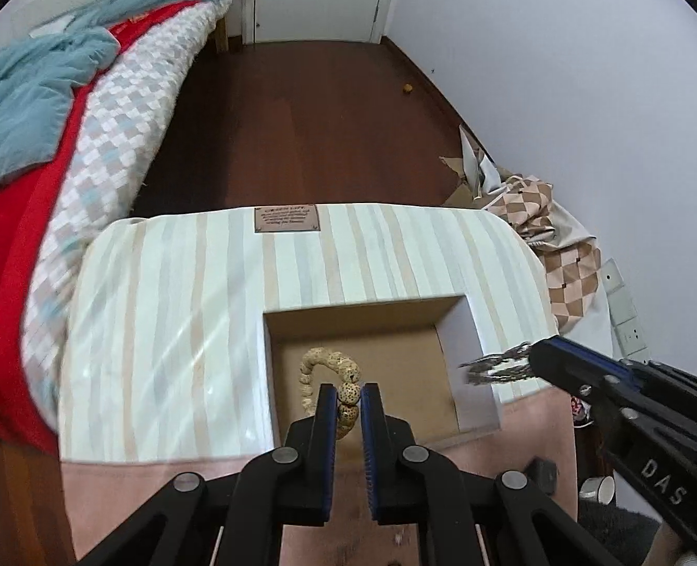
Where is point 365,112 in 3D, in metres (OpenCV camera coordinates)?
(0.078, -0.768, 1.286)

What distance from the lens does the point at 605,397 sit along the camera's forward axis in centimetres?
9.0

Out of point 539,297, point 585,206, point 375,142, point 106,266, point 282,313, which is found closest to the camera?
point 282,313

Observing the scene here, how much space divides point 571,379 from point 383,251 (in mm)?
267

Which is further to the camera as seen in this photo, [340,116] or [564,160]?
[340,116]

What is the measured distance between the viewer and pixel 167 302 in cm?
29.2

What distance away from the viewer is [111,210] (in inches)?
13.98

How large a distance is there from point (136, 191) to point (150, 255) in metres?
0.195

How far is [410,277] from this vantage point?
351 millimetres

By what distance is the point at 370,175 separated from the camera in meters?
1.080

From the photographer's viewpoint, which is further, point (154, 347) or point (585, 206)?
point (585, 206)

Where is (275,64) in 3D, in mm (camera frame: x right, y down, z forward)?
(-401, -1233, 1452)

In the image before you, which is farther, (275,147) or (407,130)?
(407,130)

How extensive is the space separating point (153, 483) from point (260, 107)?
1.401 meters

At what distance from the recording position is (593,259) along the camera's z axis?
63.3 centimetres

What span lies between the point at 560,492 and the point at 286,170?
1.103m

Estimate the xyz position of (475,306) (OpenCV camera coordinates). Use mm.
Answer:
(146, 26, 346)

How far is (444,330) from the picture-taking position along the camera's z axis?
0.997 ft

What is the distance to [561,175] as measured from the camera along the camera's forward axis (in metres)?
0.804

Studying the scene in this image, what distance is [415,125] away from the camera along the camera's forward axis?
51.13 inches

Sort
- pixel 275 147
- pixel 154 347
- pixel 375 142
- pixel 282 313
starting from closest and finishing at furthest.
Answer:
pixel 282 313, pixel 154 347, pixel 275 147, pixel 375 142

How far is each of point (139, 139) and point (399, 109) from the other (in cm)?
124.3

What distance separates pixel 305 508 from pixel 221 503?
0.020 metres
